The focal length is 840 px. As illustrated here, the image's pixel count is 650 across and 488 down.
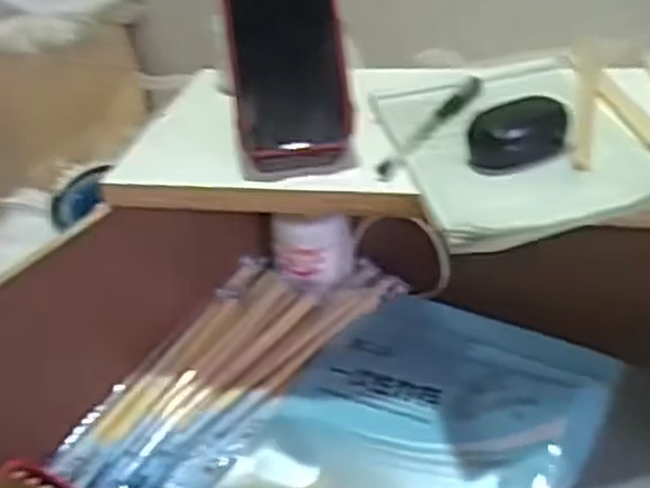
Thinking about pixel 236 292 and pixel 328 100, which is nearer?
pixel 328 100

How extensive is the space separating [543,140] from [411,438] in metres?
0.219

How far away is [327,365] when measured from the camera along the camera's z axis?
0.646 m

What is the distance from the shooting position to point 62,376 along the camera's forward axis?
58.8 cm

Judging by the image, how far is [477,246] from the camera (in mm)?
482

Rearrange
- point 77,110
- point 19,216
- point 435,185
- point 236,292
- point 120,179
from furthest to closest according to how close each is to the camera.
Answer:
point 77,110, point 19,216, point 236,292, point 120,179, point 435,185

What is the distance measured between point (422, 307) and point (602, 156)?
0.739ft

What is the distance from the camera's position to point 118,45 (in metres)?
1.279

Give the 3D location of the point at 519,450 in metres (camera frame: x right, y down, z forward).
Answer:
(0.129, 0.137, 0.553)

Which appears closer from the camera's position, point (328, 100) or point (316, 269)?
point (328, 100)

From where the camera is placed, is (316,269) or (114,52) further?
(114,52)

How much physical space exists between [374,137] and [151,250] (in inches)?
7.41

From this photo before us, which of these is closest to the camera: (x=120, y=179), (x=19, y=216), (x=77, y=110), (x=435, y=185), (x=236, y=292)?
(x=435, y=185)

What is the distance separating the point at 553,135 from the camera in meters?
0.544

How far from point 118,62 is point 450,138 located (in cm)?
83.3

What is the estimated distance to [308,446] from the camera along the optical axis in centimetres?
59.0

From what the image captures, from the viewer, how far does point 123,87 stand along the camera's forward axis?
128.9 centimetres

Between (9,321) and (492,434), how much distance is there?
327mm

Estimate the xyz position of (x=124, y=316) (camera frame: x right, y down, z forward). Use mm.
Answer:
(-148, 54, 625)

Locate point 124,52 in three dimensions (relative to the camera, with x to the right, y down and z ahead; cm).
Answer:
(-30.8, -29.5, 129.7)

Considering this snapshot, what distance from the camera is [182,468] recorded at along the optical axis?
1.931 feet

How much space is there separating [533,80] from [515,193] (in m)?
0.159

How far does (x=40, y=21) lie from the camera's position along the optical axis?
3.922 ft
